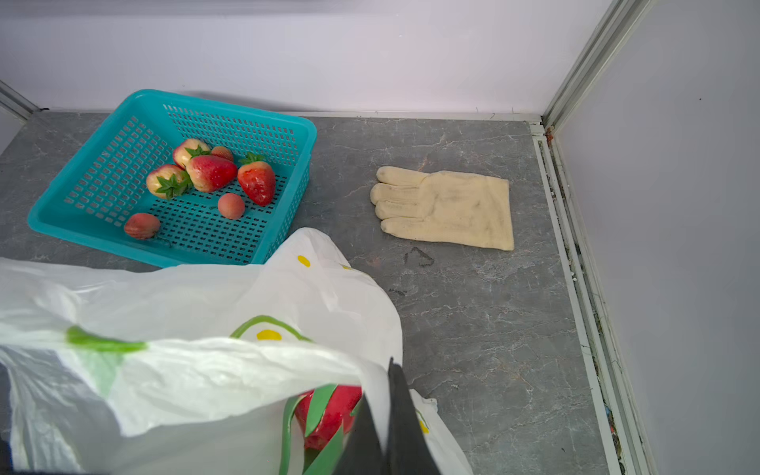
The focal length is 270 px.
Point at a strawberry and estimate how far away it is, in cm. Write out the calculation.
Pixel: (257, 179)
Endpoints: (245, 158), (270, 202)
Span in pixels = √((270 − 245)² + (202 − 158)²) = 51 px
True span ≈ 8.7 cm
Distance from the camera = focal length × true span ÷ span in pixels = 270 × 8.7 ÷ 51 = 46.1 cm
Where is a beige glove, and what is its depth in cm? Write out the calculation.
Pixel: (441, 206)
Endpoints: (370, 198), (509, 214)
Span in pixels = √((509 − 370)² + (214 − 198)²) = 140 px
True span ≈ 24.4 cm
Distance from the camera = focal length × true span ÷ span in pixels = 270 × 24.4 ÷ 140 = 47.1 cm
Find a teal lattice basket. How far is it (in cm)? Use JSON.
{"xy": [96, 193], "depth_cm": 43.2}
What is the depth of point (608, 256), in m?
0.437
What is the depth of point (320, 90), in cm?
55.5
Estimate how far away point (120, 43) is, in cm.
49.3
